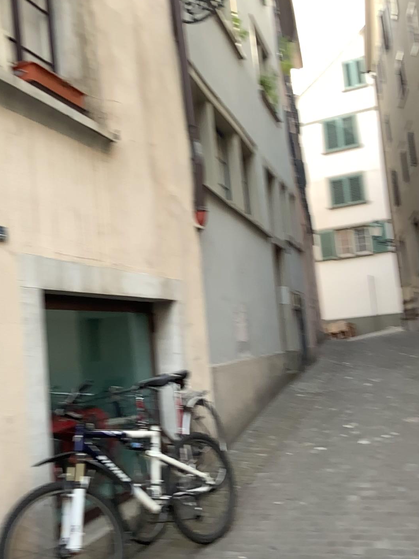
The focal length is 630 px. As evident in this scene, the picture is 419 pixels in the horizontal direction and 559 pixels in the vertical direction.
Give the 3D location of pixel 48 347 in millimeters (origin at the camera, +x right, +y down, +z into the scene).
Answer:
(-1212, 512, 4652)

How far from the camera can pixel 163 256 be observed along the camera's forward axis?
4.92m

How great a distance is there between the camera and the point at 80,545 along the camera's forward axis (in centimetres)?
338

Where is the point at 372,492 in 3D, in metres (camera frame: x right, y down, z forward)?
(1.12, 1.46, 4.31)

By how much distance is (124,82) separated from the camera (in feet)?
15.4

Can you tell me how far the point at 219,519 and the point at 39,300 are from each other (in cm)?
175

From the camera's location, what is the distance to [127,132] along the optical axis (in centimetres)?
460

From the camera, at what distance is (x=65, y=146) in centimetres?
385

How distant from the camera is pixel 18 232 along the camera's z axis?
10.9 feet

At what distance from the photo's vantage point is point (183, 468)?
369cm

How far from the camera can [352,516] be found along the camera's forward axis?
3914 millimetres

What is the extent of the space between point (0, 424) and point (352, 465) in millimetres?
3028

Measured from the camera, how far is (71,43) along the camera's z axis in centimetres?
430

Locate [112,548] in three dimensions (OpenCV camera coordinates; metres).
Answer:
(-0.52, 1.45, 3.34)
